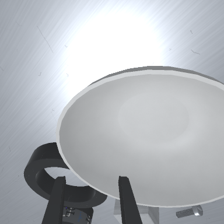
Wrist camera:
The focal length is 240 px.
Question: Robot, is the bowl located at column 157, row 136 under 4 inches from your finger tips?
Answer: no

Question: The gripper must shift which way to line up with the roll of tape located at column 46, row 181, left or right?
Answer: left

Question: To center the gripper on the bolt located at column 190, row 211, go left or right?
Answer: right

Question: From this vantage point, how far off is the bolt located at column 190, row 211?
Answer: about 12 inches

